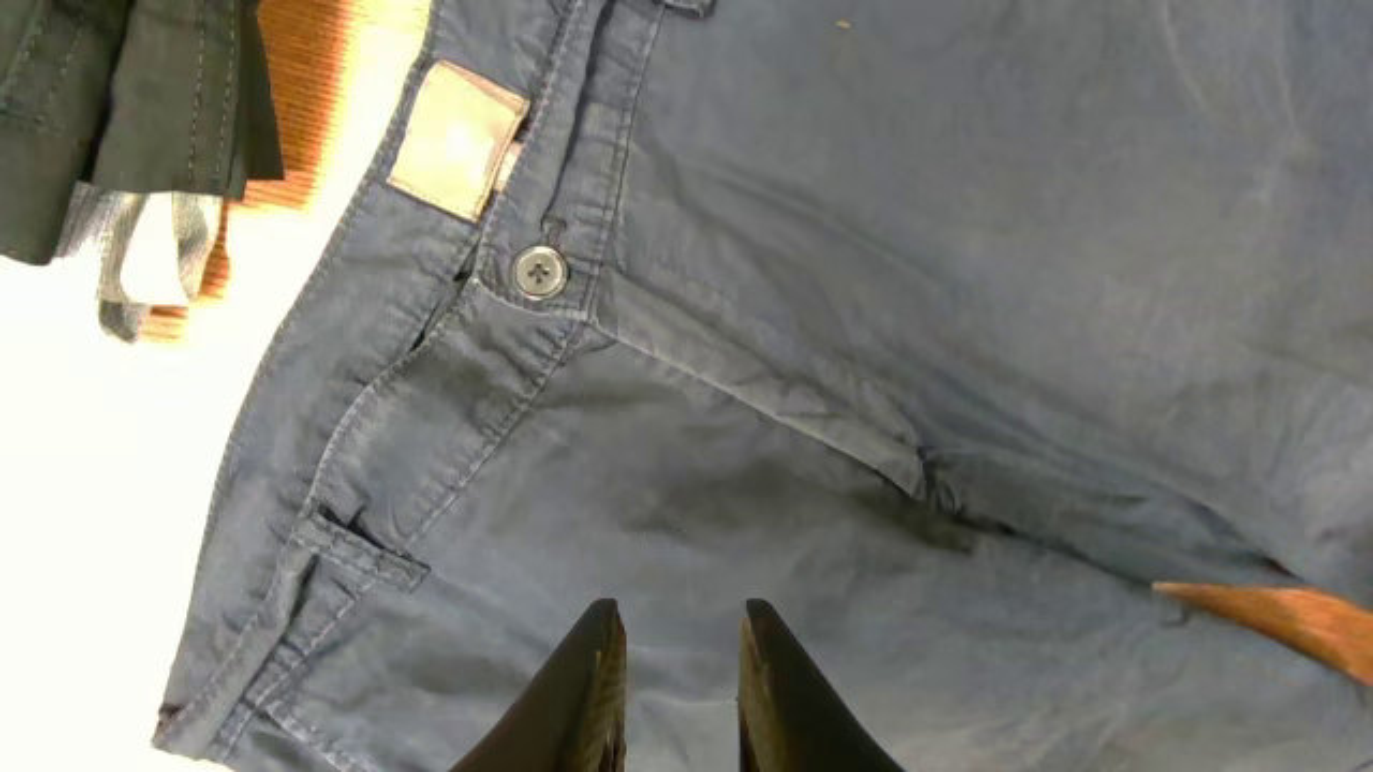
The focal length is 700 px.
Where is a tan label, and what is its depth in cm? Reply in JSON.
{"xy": [468, 114], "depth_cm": 21.8}
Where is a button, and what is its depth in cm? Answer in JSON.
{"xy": [541, 266], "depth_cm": 22.8}
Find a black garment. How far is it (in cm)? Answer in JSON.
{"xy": [136, 97], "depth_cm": 16.8}
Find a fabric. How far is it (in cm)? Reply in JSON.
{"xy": [927, 387], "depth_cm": 26.5}
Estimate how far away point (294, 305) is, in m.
0.22
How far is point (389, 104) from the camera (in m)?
0.21
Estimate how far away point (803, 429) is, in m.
0.25
